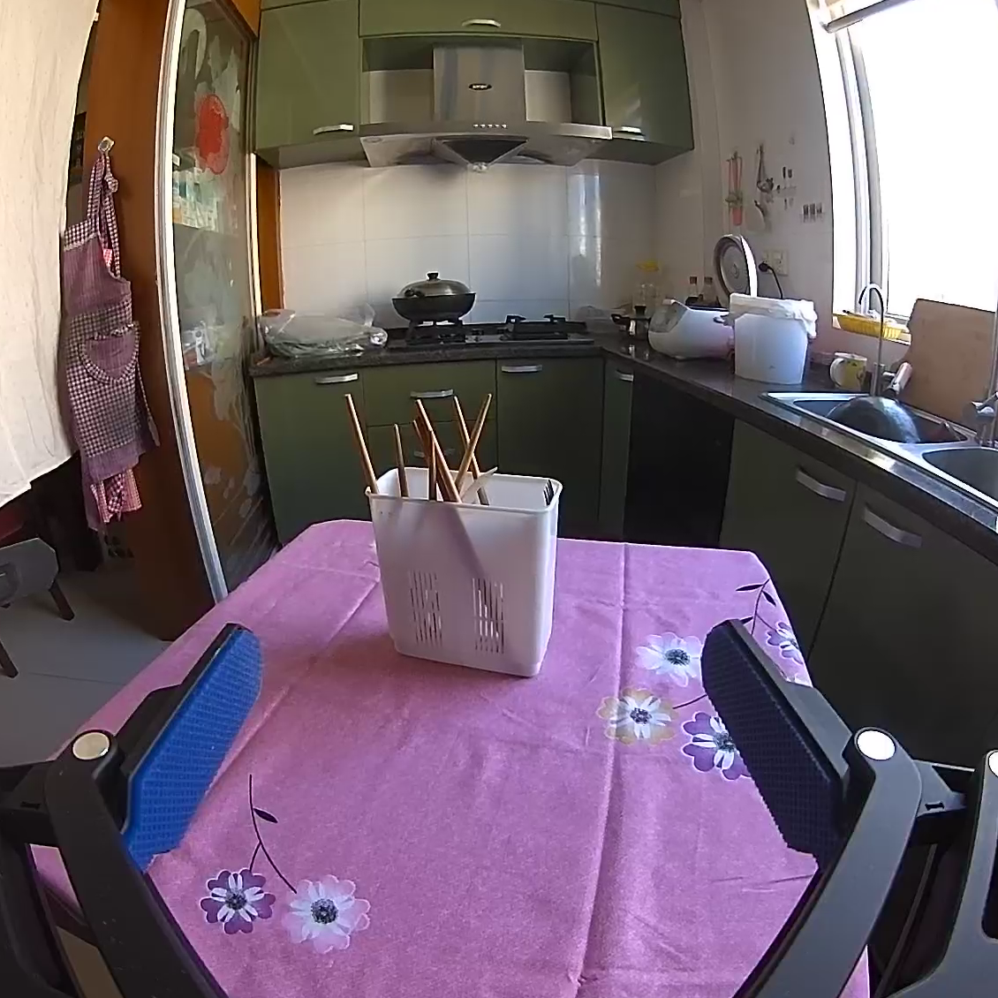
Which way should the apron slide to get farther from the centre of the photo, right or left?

left

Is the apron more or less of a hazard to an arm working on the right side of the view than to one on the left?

less

